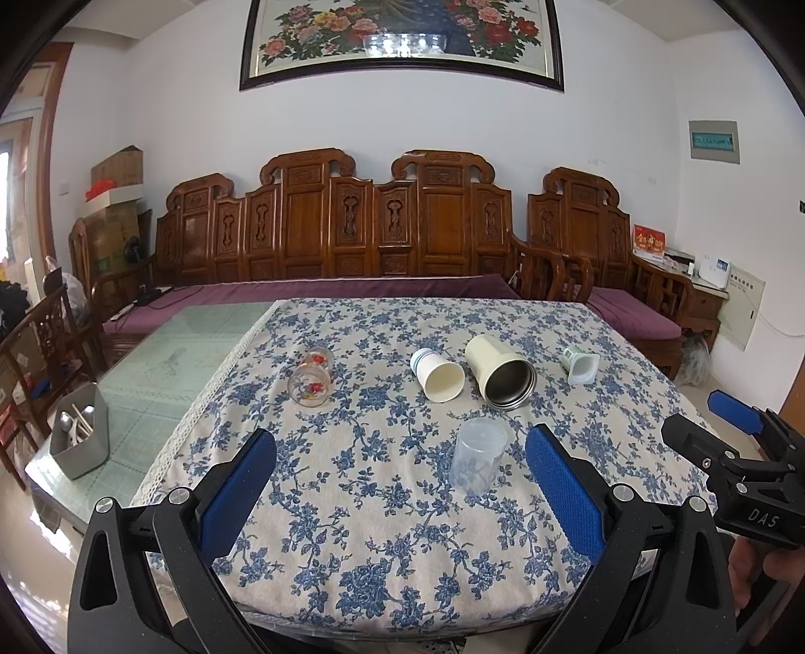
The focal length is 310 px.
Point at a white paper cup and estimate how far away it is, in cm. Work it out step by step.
Position in the image: (436, 375)
Edge pixels: (425, 395), (444, 359)
Span in pixels = sqrt((444 - 425)^2 + (395 - 359)^2) = 41 px
Real span ≈ 6.4 cm
Distance = focal length * real span / span in pixels = 310 * 6.4 / 41 = 48.4 cm
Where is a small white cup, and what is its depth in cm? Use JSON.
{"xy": [582, 363], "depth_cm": 51.5}
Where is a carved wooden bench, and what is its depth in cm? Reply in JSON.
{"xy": [393, 237], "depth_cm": 146.8}
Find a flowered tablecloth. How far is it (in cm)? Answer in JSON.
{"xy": [383, 528], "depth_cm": 29.2}
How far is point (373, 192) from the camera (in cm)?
141.3
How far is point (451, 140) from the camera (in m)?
1.33
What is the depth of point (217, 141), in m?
1.28
